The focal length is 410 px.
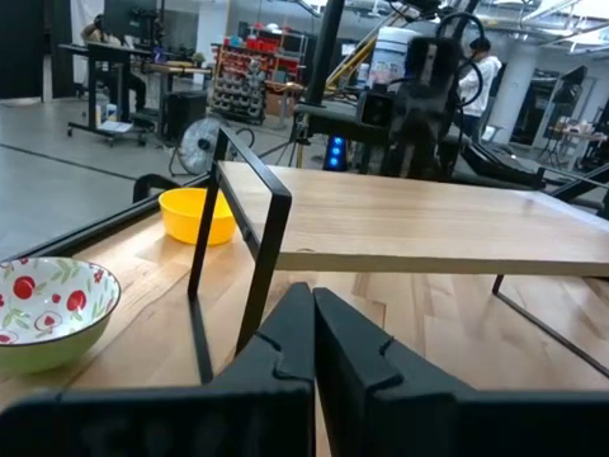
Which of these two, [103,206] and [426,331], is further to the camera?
[103,206]

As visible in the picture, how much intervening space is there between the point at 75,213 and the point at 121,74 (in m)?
1.795

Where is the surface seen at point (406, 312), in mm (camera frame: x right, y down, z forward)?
(127, 106, 524)

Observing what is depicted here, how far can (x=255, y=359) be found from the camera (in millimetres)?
66

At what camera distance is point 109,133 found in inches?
122.46

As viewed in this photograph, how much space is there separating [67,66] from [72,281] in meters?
4.169

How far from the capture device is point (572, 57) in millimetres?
3361

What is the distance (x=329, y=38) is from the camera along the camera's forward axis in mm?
1147

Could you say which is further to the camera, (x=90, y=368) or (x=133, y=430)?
(x=90, y=368)

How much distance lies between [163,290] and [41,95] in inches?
162.25

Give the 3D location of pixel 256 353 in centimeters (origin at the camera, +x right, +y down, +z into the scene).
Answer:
(-0.8, 2.1, 6.9)

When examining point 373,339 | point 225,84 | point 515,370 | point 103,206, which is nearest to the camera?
point 373,339

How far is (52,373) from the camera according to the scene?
0.936 ft

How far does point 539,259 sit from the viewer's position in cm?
30.7

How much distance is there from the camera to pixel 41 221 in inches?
73.72

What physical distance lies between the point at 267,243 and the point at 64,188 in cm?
242.0

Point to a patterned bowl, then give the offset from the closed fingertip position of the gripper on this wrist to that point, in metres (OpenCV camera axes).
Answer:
[29,311], offset (-0.223, 0.046, 0.203)

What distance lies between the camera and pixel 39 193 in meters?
2.108
